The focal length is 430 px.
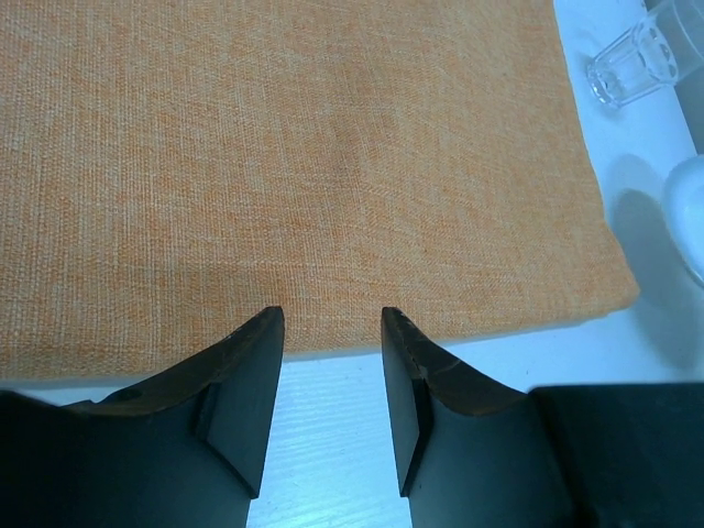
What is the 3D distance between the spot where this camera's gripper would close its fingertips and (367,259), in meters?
0.082

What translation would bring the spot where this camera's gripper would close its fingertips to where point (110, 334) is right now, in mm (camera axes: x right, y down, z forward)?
(-84, 7, 7)

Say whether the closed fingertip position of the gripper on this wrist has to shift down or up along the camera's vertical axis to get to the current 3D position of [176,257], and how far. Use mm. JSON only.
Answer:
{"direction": "up", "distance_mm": 21}

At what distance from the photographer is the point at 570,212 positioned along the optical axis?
0.344 m

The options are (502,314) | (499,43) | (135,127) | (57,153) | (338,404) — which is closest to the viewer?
(57,153)

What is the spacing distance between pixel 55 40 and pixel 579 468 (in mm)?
242

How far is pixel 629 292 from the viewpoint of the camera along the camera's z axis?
34.6 cm

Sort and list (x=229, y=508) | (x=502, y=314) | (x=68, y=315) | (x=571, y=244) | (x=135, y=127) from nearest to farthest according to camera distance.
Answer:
(x=229, y=508) < (x=68, y=315) < (x=135, y=127) < (x=502, y=314) < (x=571, y=244)

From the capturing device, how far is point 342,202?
0.753 feet

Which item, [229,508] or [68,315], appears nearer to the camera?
[229,508]

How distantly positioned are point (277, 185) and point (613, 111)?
44.2 cm

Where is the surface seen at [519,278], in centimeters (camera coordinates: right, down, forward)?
(11.2, 0.6, 29.1)

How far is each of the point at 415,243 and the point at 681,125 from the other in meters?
0.556

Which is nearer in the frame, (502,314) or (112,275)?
(112,275)

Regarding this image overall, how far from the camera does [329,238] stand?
219 mm

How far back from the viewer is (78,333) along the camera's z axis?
150 mm

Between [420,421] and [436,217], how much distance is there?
0.675ft

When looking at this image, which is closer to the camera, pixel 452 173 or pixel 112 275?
pixel 112 275

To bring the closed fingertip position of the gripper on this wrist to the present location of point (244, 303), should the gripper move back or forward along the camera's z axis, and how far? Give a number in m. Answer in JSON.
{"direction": "forward", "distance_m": 0.038}

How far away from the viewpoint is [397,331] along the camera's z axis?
117mm

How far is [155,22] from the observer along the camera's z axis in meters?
0.214

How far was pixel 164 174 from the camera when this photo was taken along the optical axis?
193mm

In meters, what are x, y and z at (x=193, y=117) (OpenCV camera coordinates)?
(-0.079, -0.075, 0.209)

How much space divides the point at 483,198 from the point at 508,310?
80mm

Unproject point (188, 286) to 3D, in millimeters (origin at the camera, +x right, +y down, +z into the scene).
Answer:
(-69, 7, 178)

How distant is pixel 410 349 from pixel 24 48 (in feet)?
0.664

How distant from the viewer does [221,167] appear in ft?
0.679
